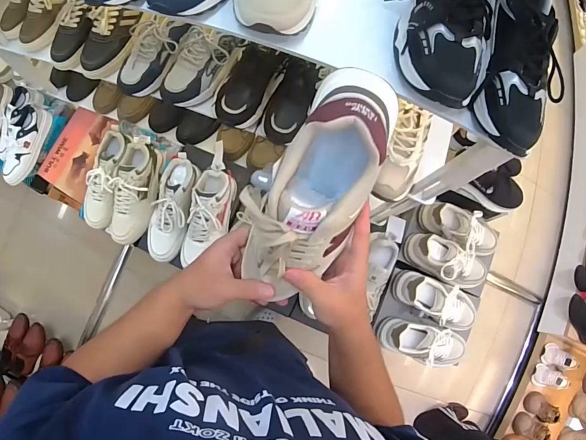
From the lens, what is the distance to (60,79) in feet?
3.342

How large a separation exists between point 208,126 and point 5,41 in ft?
2.119

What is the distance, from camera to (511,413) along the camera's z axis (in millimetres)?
1619

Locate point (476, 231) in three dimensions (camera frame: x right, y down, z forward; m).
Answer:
(0.525, 0.039, 0.991)

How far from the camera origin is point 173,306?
1.415ft

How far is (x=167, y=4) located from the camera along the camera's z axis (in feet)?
1.243

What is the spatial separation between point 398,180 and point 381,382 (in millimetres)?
383

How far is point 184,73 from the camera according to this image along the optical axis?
0.687 metres

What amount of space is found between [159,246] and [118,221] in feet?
0.431

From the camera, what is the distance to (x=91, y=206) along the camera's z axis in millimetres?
926

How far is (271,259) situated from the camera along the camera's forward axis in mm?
383

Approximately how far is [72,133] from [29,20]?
0.491m

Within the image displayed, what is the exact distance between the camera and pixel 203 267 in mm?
430

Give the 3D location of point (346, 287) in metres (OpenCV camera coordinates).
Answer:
(0.061, 0.076, 0.423)

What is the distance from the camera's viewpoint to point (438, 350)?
3.053 ft

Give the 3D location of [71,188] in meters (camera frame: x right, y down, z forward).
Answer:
(-0.696, -0.094, 1.059)

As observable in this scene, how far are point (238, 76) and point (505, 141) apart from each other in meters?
0.493
